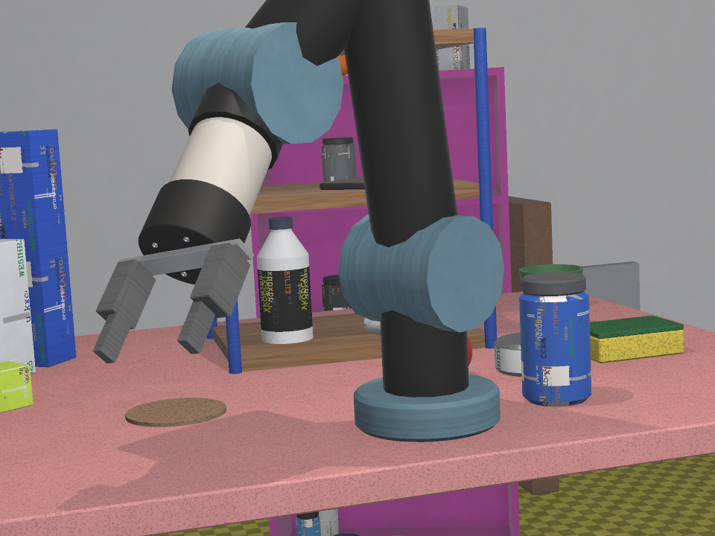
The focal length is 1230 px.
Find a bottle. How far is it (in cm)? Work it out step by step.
Location: (284, 286)
Opposite edges: (258, 281), (309, 278)
Span in pixels = √((309 - 258)² + (281 - 278)²) = 51 px
Physical span ≈ 6.2 cm
Depth = focal length · physical span / span in pixels = 1230 · 6.2 / 51 = 149.5 cm
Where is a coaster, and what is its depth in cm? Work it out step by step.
Location: (176, 412)
Opposite edges: (125, 416), (226, 408)
Span in pixels = √((226 - 125)² + (416 - 408)²) = 101 px
Physical span ≈ 10.1 cm
Depth = focal length · physical span / span in pixels = 1230 · 10.1 / 101 = 123.0 cm
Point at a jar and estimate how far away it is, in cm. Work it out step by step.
Location: (555, 339)
Opposite edges: (553, 272), (557, 406)
Span in pixels = √((557 - 553)² + (406 - 272)²) = 134 px
Physical span ≈ 13.0 cm
Depth = focal length · physical span / span in pixels = 1230 · 13.0 / 134 = 119.3 cm
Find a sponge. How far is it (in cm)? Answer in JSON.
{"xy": [634, 339], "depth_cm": 139.3}
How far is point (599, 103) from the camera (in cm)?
478.3
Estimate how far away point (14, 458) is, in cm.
112.1
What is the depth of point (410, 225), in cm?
110.1
